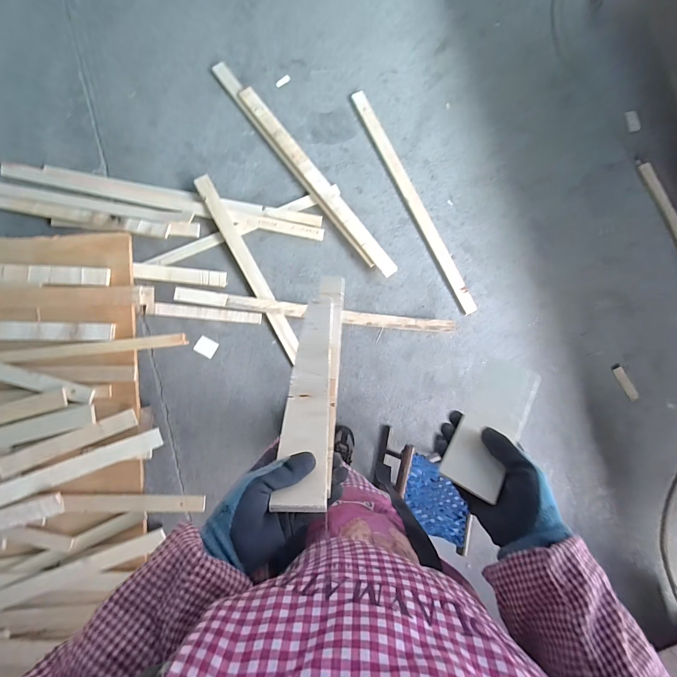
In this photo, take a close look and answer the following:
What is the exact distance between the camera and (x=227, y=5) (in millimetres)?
1252

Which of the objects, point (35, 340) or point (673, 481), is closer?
point (35, 340)

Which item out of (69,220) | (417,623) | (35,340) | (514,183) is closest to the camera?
(417,623)

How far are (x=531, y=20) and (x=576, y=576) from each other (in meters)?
1.94

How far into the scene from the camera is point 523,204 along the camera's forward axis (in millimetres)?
1269

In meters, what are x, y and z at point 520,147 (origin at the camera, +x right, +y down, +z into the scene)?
(0.721, -0.758, 1.320)

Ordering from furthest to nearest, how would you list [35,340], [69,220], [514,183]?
[514,183]
[69,220]
[35,340]

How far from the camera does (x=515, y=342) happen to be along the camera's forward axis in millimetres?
1272

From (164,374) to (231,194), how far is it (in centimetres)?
67.4

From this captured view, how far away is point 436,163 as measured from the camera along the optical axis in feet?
4.21

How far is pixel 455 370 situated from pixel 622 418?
2.326 feet

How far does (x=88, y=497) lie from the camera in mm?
887

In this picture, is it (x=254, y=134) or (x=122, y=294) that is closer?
(x=122, y=294)

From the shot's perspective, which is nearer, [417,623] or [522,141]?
[417,623]

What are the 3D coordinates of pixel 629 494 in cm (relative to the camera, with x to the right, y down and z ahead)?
(111.6, 59.8, 127.8)

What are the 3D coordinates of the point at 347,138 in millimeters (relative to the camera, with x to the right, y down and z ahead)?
(36, -754, 1258)

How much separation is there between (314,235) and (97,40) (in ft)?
3.41

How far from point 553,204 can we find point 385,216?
2.125ft

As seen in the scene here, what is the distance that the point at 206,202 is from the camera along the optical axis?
45.28 inches

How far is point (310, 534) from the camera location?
0.36 metres

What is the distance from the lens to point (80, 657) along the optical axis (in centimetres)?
22.7

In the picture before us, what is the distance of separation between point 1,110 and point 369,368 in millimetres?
1553

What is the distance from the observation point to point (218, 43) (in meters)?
1.23
